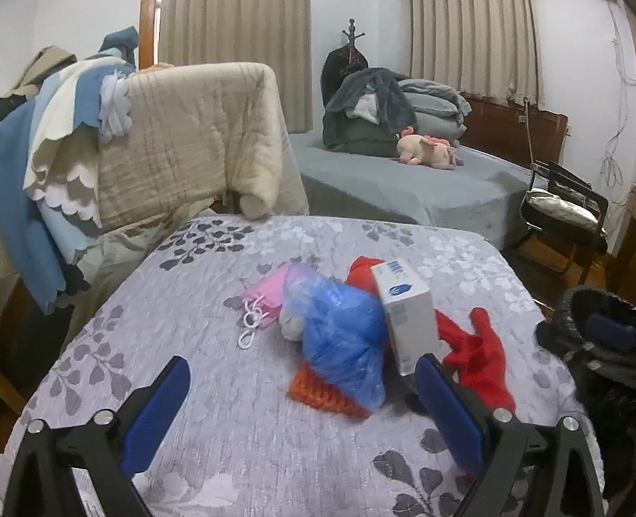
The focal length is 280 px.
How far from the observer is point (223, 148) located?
1.632ft

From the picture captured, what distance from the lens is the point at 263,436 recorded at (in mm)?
172

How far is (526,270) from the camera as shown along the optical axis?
130.4 centimetres

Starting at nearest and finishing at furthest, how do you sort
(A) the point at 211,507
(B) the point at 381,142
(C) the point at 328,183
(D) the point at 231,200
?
(A) the point at 211,507 < (D) the point at 231,200 < (C) the point at 328,183 < (B) the point at 381,142

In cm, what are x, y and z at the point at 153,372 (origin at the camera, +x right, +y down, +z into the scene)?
(-14.9, 10.2, 20.8)

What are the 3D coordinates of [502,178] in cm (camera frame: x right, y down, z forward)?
(102.9, -46.2, 127.6)

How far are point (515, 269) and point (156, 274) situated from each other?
1.656 metres

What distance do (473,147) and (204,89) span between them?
2.549 m

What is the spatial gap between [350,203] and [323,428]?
769 mm

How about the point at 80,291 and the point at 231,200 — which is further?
the point at 231,200

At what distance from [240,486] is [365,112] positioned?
5.040 feet

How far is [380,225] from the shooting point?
0.473m

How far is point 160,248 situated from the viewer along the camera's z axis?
405mm

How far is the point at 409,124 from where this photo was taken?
1.306 meters

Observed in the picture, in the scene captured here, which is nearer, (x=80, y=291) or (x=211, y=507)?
(x=211, y=507)

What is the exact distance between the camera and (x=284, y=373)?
22.4 centimetres

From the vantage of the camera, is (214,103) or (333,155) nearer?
(214,103)

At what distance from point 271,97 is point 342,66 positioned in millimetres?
2572

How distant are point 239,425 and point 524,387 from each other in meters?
0.260

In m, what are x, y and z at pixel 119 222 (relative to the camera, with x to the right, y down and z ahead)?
(-0.364, -0.073, 0.422)

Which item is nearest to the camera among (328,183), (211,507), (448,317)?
(211,507)

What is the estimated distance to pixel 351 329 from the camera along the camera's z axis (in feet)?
0.593

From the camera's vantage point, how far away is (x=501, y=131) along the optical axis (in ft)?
6.285
